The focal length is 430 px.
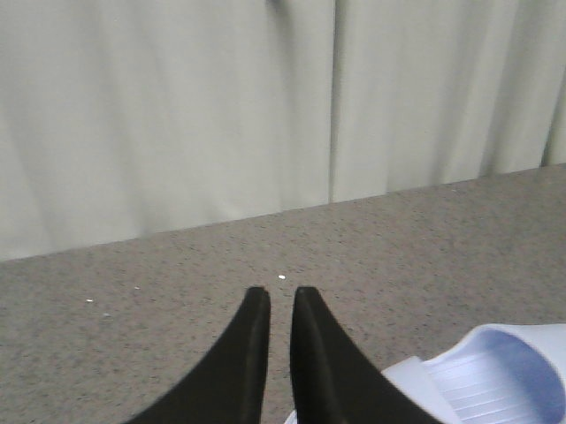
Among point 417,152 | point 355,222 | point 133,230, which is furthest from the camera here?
point 417,152

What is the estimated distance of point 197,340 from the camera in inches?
16.16

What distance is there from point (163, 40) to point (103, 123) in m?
0.108

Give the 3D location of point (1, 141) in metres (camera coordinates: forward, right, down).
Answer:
(0.431, -0.276, -0.052)

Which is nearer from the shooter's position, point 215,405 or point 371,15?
point 215,405

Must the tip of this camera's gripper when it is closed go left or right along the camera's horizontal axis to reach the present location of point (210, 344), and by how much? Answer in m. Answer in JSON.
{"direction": "left", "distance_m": 0.067}

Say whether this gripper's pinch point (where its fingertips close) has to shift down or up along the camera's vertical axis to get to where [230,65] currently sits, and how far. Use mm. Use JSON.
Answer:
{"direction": "up", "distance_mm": 173}

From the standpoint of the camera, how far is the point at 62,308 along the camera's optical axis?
437 millimetres

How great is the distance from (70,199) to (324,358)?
47.8cm

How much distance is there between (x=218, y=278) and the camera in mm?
481

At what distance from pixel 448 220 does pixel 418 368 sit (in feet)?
1.013

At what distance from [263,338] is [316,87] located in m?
0.464

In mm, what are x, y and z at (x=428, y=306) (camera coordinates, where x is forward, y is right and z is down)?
(462, 152, 119)

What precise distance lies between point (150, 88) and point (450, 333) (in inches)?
15.54

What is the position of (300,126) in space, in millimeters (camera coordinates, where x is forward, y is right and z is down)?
(545, 21, -85)

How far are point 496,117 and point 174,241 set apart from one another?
50.4 cm

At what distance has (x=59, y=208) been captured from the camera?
49.0cm

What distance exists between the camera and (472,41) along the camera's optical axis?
577 mm

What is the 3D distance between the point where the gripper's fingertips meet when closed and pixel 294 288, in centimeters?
36.5

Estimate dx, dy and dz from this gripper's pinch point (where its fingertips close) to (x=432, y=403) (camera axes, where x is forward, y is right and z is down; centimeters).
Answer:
(19.0, 10.4, 11.2)

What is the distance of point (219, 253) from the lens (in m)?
0.519

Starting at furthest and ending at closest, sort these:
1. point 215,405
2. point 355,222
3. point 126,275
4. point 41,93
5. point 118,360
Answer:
point 355,222, point 126,275, point 41,93, point 118,360, point 215,405

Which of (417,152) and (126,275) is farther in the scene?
(417,152)

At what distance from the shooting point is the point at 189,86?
18.61 inches

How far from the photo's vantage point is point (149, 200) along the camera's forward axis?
53.2cm

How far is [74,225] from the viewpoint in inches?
19.94

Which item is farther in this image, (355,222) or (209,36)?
(355,222)
